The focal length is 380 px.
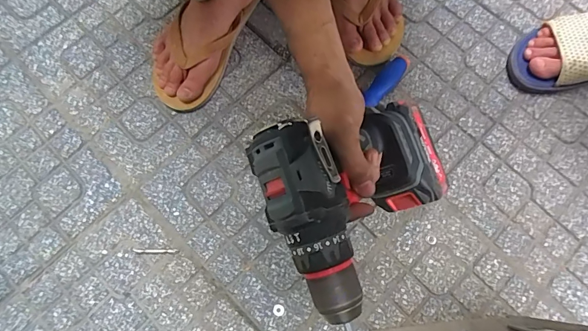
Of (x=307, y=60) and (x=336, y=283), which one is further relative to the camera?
(x=307, y=60)

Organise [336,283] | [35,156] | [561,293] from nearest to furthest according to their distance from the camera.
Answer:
[336,283] → [561,293] → [35,156]

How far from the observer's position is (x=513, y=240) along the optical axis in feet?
1.706

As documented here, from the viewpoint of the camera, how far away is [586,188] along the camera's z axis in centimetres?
53.8

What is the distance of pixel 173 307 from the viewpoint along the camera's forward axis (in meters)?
0.502

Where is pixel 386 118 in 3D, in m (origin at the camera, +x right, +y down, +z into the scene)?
(0.097, -0.050, 0.396)

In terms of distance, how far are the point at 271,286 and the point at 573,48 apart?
554 millimetres

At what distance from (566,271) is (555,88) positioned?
268 mm

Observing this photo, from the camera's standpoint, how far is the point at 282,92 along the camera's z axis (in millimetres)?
583

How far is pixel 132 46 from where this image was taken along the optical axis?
602mm

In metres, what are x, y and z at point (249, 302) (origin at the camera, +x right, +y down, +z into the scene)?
(-0.058, 0.182, 0.502)

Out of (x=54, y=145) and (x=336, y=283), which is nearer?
(x=336, y=283)

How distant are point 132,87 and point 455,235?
20.68 inches

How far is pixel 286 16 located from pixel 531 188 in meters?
0.427

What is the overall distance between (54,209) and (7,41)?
289mm

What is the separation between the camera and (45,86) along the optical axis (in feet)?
1.922

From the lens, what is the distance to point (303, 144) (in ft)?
0.924

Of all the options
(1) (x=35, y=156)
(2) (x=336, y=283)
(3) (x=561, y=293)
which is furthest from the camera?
(1) (x=35, y=156)

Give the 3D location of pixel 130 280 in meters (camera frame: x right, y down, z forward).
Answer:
(-0.220, 0.155, 0.511)

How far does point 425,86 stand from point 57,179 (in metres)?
0.563

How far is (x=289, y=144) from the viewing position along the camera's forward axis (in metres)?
0.277

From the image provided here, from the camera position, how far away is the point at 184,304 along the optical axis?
0.504m

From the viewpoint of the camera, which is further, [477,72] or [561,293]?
[477,72]
